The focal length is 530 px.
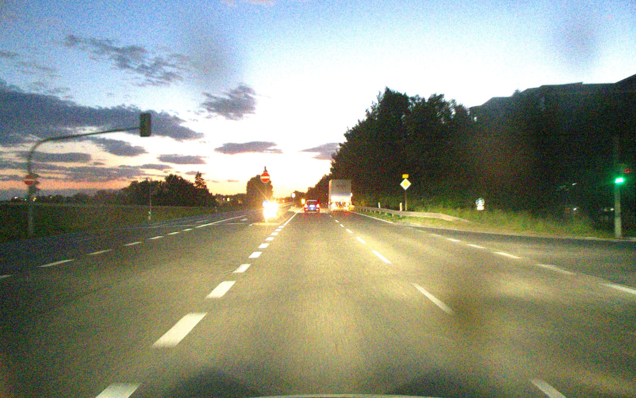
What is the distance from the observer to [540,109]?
57.0 m

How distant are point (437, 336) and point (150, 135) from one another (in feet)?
89.9

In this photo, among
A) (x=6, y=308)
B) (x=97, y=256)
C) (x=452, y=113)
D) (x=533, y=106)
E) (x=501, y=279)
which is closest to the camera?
(x=6, y=308)

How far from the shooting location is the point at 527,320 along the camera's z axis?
7.32 metres

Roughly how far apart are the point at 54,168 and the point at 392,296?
27065 millimetres

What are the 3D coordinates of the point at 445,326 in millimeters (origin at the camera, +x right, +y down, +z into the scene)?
(1583, 1613, 6917)

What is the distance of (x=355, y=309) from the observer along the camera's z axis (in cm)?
801

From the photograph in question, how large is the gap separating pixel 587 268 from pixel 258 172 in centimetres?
2206

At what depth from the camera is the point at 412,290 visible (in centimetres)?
981

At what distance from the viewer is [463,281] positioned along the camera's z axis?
35.9 feet

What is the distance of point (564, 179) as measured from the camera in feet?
142

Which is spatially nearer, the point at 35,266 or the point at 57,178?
the point at 35,266

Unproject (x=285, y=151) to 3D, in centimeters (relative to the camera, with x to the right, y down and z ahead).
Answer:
(-227, -255, 3227)

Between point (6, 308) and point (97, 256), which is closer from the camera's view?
point (6, 308)

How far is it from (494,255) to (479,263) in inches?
82.2

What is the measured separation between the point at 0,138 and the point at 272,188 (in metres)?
15.2

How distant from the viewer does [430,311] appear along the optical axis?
26.4ft

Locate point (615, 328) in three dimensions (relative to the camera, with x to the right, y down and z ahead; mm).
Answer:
(3720, 1602, 6803)

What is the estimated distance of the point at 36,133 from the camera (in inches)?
1189

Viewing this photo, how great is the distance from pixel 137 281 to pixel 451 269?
7093mm

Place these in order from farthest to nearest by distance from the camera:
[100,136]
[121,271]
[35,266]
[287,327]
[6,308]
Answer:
1. [100,136]
2. [35,266]
3. [121,271]
4. [6,308]
5. [287,327]

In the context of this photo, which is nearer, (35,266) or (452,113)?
(35,266)

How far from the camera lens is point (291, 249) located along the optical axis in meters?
18.2
